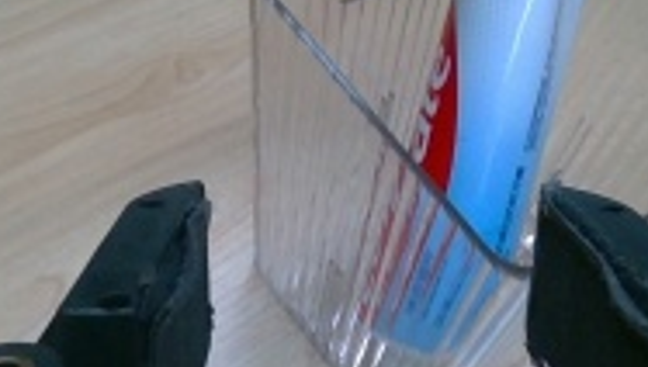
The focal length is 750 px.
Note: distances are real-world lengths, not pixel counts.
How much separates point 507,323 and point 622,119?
109 millimetres

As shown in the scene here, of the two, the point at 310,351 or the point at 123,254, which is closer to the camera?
the point at 123,254

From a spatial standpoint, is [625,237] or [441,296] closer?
[625,237]

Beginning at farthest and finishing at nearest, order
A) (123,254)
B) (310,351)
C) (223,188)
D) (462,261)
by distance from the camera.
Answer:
(223,188), (310,351), (462,261), (123,254)

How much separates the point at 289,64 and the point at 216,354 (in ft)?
0.351

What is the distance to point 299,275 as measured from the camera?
215 millimetres

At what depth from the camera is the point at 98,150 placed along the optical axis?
273 mm

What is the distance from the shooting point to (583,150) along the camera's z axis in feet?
0.826

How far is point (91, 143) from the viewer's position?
0.900ft

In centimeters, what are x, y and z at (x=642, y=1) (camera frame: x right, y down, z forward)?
(8.8, -5.0, 21.2)

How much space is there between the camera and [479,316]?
5.77 inches

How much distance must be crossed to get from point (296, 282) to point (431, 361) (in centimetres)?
5.9

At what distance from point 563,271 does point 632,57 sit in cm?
14.9

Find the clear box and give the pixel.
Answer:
(327, 185)

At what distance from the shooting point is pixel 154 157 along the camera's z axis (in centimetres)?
27.4

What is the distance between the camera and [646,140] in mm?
227

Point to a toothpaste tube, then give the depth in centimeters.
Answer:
(514,46), 18.3 centimeters

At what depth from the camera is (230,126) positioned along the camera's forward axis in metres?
0.288

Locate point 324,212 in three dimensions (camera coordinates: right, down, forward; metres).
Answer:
(0.000, 0.007, 0.182)
